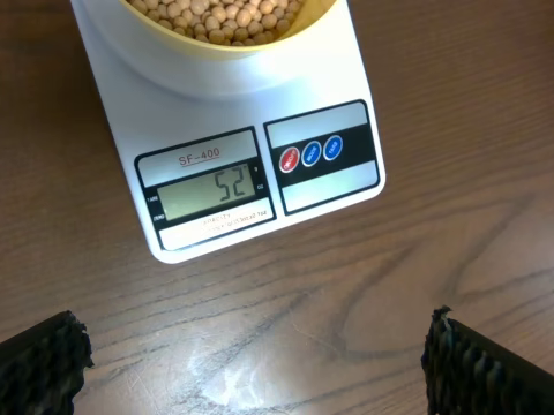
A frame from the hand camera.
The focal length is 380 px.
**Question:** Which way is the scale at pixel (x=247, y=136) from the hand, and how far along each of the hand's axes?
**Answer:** left: 0.6 cm / up: 1.6 cm / forward: 13.5 cm

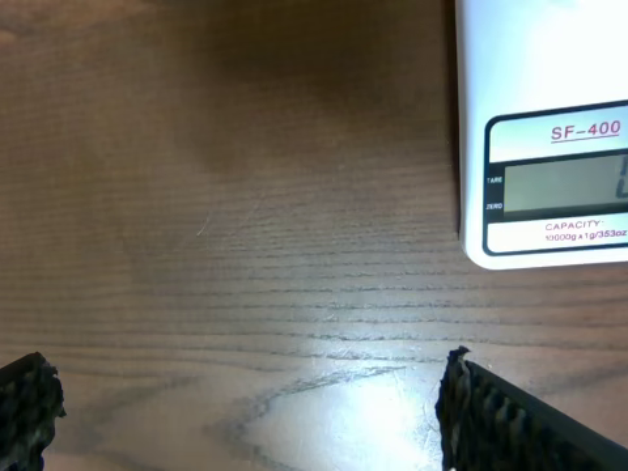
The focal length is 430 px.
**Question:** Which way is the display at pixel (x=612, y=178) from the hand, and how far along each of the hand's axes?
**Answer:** right: 13.4 cm / up: 2.3 cm / forward: 7.8 cm

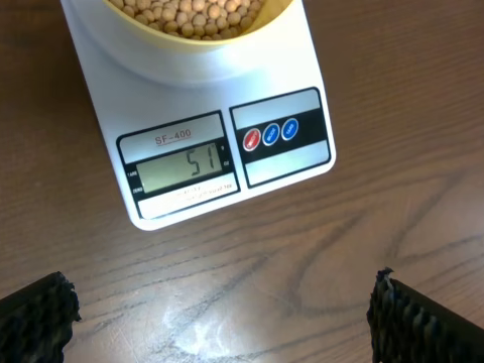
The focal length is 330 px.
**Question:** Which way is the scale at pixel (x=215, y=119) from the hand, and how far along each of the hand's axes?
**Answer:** left: 0.6 cm / up: 1.6 cm / forward: 13.5 cm

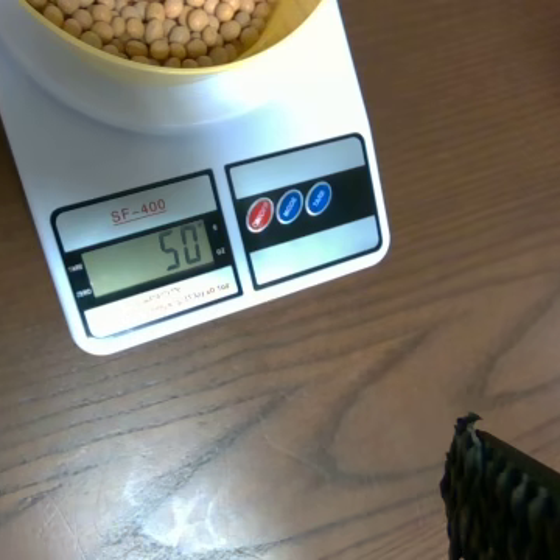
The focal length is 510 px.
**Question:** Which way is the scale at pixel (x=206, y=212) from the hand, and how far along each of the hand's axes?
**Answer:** left: 0.6 cm / up: 0.5 cm / forward: 13.2 cm

